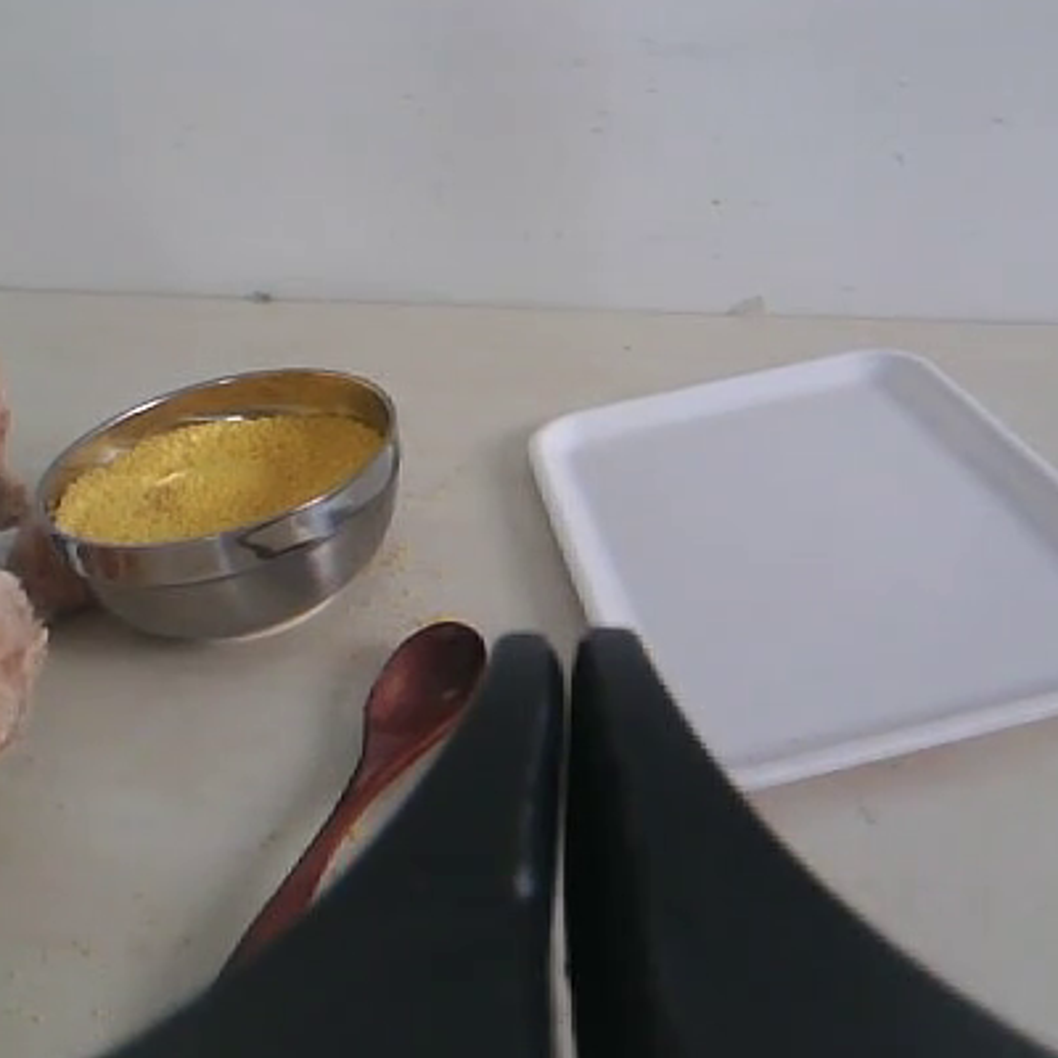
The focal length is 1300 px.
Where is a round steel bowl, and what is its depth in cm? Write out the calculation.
Position in the image: (242, 583)
Endpoints: (69, 562), (400, 452)
Apparent span = √((400 − 69)² + (562 − 452)²) = 349 px
Physical span ≈ 12.5 cm
Depth = focal length × physical span / apparent span = 1300 × 12.5 / 349 = 46.6 cm
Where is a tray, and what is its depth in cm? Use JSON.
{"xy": [853, 575], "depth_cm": 49.2}
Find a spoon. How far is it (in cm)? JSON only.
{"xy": [424, 689], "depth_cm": 45.8}
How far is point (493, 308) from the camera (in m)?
0.782
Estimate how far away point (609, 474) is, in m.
0.585
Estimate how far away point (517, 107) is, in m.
0.705
